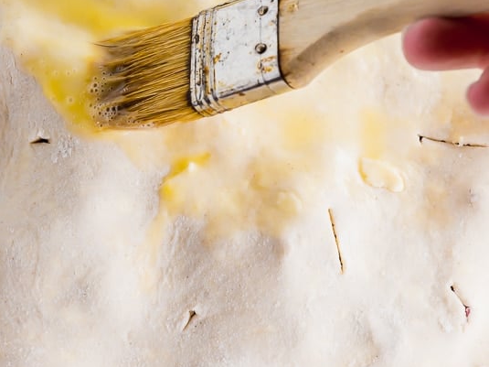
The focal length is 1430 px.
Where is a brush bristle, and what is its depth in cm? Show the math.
Pixel: (145, 79)
Edge pixels: (105, 126), (191, 21)
Apparent size = √((191 - 105)² + (126 - 21)²) = 136 px
Physical size ≈ 4.0 cm
Depth = focal length · physical size / apparent size = 1430 · 4.0 / 136 = 42.1 cm
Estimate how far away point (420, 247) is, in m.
0.439
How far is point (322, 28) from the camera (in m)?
0.373
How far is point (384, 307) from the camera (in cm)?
43.5
